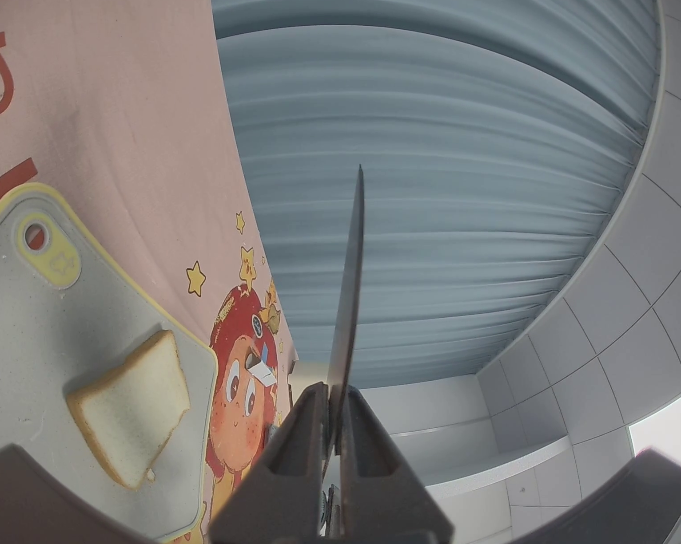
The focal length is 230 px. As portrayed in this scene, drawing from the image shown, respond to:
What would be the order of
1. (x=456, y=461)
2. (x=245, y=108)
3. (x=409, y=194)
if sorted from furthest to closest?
(x=456, y=461), (x=409, y=194), (x=245, y=108)

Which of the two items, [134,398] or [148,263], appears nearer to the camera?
[134,398]

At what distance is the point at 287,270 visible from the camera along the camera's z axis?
3.915ft

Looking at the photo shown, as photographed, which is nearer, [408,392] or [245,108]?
[245,108]

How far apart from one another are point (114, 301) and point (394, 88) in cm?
88.8

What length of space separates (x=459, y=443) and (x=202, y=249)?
3221 millimetres

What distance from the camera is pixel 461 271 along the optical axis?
1296 mm

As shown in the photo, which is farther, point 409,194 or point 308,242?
point 308,242

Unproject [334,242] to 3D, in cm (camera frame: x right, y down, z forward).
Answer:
(-2.9, -13.7, 109.3)

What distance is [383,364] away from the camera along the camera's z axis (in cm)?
212.4

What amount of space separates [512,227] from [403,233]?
0.645 meters

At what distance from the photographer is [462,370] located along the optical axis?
255.2cm

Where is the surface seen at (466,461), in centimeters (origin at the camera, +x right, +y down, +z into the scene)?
(148.4, 216.5, 202.4)

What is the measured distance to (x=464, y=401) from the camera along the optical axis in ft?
8.211

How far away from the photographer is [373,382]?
2489 millimetres

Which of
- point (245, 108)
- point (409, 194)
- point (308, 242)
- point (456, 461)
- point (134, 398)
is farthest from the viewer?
point (456, 461)

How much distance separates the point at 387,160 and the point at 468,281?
949 mm

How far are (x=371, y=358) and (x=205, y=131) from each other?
2.066 meters

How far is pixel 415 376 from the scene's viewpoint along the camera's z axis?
2.510 meters

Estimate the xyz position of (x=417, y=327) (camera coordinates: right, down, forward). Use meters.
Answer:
(0.583, 0.418, 1.688)

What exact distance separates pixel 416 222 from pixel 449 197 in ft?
0.610

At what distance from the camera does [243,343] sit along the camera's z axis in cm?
35.0

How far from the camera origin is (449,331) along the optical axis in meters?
1.785
